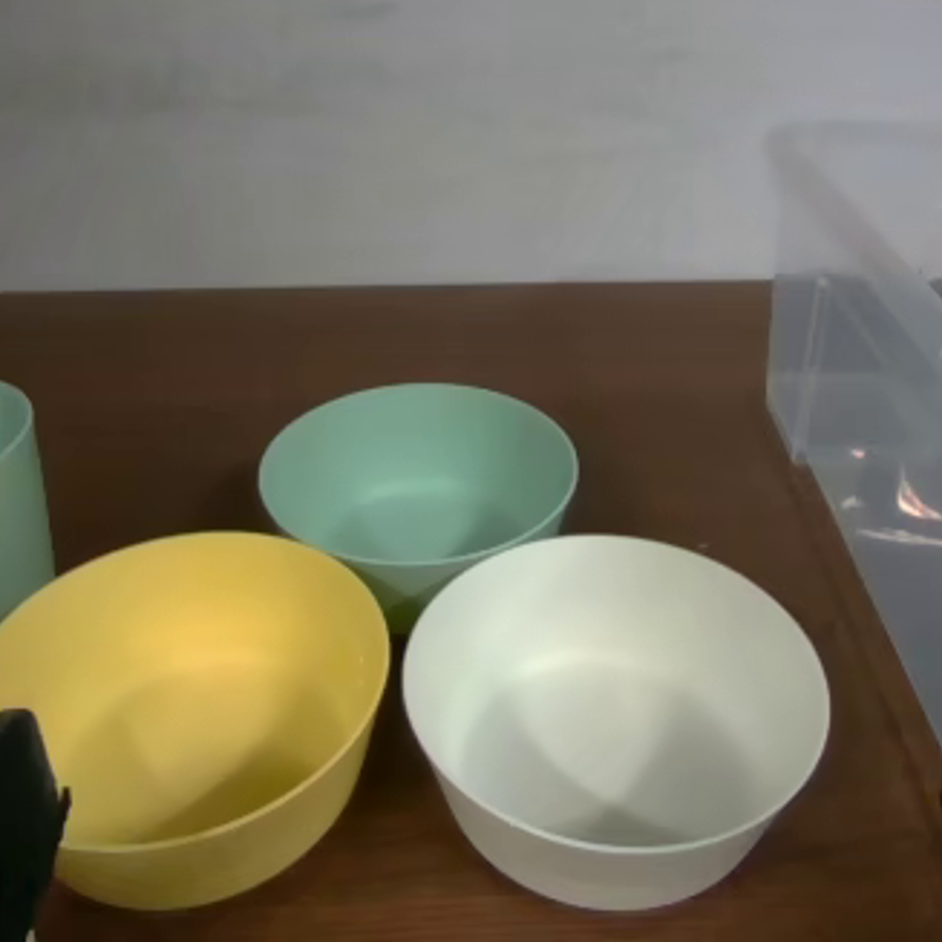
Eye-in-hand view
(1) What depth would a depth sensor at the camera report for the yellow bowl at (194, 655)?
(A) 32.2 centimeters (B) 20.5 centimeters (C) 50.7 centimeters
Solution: (A)
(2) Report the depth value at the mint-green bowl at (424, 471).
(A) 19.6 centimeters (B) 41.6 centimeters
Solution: (B)
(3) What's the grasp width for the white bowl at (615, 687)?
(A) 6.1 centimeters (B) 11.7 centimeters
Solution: (B)
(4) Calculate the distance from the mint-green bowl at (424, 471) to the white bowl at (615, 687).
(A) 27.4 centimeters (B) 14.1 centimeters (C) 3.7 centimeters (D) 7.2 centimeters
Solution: (B)
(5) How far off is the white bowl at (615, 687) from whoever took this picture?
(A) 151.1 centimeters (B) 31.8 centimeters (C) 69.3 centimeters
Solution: (B)
